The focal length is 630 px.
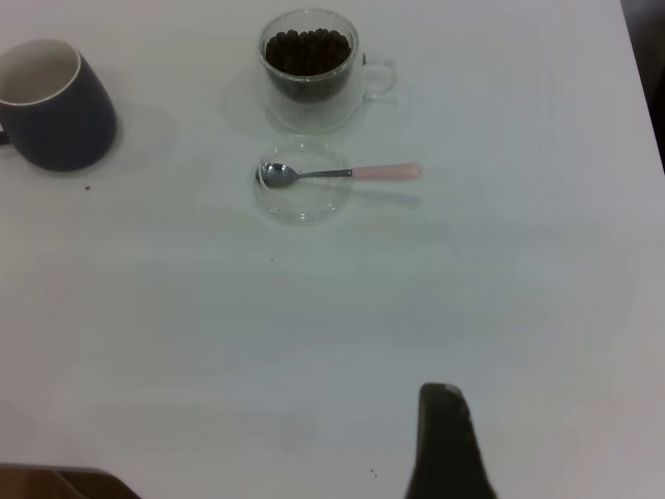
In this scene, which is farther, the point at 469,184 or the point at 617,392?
the point at 469,184

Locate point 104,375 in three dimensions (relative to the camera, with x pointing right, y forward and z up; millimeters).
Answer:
(-169, 484, -92)

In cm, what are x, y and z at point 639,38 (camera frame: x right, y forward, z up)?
(46.0, 93.8, 31.8)

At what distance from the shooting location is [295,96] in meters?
0.558

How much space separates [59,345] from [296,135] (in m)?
0.274

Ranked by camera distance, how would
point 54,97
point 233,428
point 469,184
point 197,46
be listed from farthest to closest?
point 197,46 → point 469,184 → point 54,97 → point 233,428

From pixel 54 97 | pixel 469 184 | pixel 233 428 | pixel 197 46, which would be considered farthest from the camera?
pixel 197 46

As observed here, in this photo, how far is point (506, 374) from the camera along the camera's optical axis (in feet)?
1.569

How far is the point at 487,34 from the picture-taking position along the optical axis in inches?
25.54

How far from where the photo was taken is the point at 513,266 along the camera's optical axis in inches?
20.54

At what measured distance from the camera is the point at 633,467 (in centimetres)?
44.4

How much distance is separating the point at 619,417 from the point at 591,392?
25 millimetres

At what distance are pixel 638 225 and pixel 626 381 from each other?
0.141 meters

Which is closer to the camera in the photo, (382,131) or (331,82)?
(331,82)

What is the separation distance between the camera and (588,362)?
1.579ft

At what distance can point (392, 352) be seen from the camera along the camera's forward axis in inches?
19.20

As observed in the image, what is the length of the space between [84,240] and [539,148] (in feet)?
1.346

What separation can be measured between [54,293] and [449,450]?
1.584 feet

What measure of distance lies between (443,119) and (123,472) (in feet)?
1.334

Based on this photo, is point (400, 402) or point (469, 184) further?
point (469, 184)

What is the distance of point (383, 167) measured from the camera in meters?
0.548

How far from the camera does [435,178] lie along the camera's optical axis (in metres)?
0.566

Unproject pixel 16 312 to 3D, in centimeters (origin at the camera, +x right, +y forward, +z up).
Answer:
(-24.9, 51.0, -4.6)
